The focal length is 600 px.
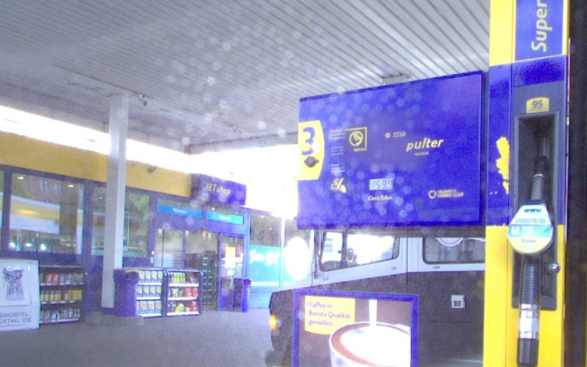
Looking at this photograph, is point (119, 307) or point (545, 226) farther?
point (119, 307)

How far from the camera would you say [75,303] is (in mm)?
12186

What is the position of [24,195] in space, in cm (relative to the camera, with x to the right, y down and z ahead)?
(-728, 32, 1612)

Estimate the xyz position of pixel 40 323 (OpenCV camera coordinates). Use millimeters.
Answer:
(-4644, 2454, 10686)

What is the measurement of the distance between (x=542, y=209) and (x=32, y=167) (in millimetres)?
11920

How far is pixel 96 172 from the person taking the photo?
1291 cm

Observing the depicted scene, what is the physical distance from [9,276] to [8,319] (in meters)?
0.72

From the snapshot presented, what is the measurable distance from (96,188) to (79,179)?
0.50m

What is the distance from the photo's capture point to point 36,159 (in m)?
11.7

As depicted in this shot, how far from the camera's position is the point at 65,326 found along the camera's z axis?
11073 millimetres

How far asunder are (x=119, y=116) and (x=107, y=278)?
3.27 m

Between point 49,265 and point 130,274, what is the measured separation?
5.40 feet

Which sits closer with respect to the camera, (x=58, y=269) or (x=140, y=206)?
(x=58, y=269)

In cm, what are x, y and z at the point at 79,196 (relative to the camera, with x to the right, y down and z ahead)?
(-572, 34, 1586)

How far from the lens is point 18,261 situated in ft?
34.2

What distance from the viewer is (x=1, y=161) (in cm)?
1111

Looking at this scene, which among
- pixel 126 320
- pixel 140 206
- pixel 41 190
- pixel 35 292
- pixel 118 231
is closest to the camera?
pixel 35 292

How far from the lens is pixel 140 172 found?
552 inches

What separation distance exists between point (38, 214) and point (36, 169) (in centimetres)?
564

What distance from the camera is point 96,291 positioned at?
12.9 meters

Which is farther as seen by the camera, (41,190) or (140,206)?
(140,206)

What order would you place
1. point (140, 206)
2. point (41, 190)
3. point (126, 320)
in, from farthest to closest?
point (140, 206), point (41, 190), point (126, 320)

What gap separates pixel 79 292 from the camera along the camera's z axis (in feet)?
39.1
